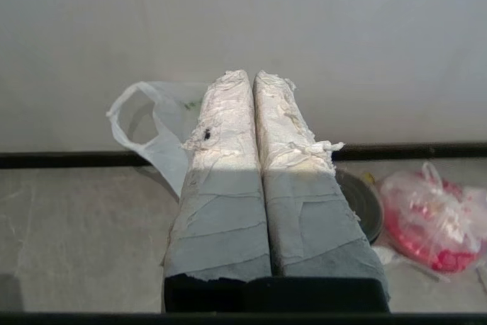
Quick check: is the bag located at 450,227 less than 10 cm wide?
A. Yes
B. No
B. No

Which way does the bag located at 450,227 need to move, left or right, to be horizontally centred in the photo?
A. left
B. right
A. left

